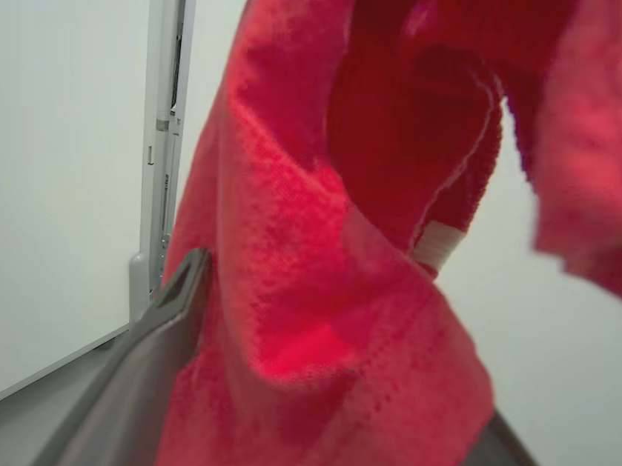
The distance from the camera to the point at (10, 340) is 517mm.
Along the camera's viewing axis, the point at (584, 369) is 543mm out.
A string stretched from the point at (577, 308) to the point at (573, 456) would measure 241mm.
